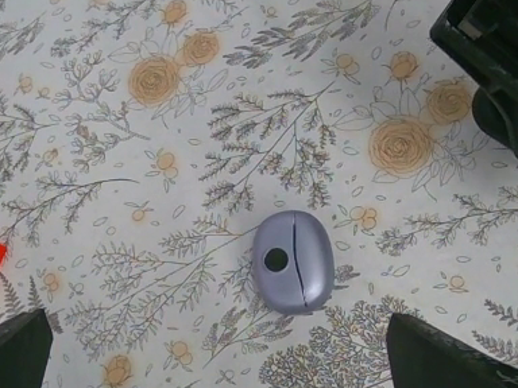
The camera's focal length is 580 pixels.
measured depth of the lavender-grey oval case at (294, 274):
0.340 metres.
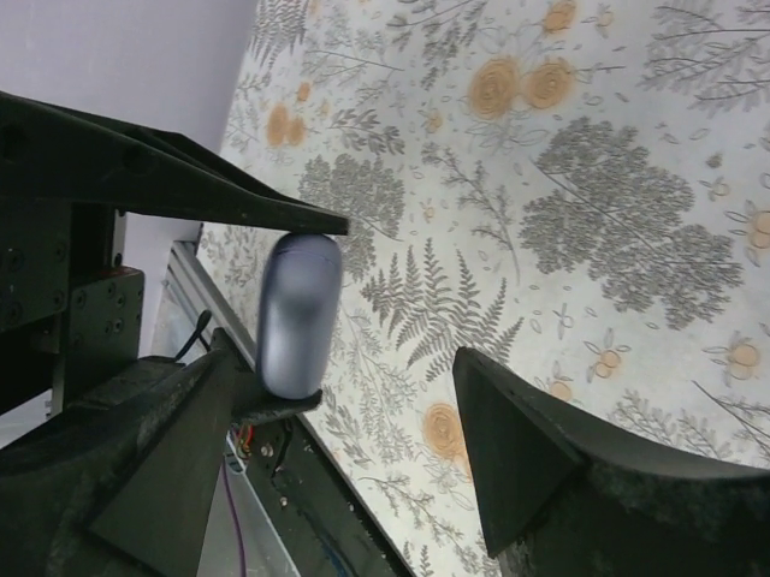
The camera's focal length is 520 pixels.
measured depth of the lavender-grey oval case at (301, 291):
0.166 metres.
